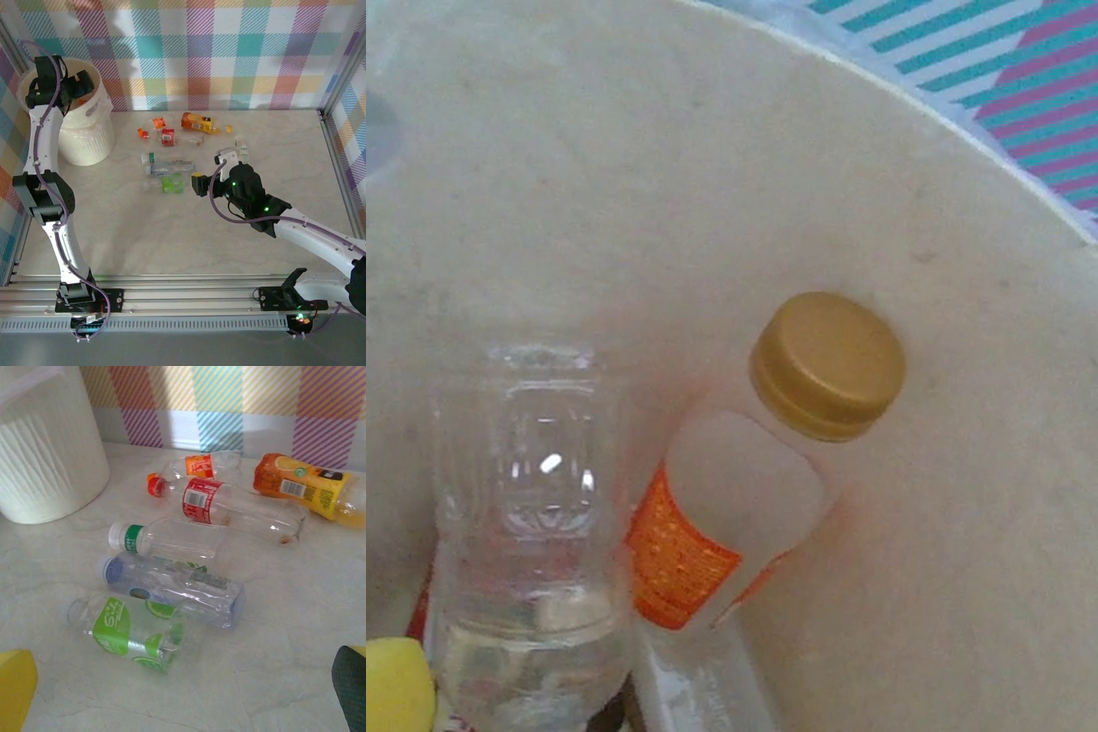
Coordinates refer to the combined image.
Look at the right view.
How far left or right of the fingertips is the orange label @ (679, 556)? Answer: left 29 mm
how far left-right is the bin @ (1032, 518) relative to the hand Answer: right 68 mm
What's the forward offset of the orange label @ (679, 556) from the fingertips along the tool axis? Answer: about 117 mm
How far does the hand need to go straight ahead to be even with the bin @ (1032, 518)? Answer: about 74 mm
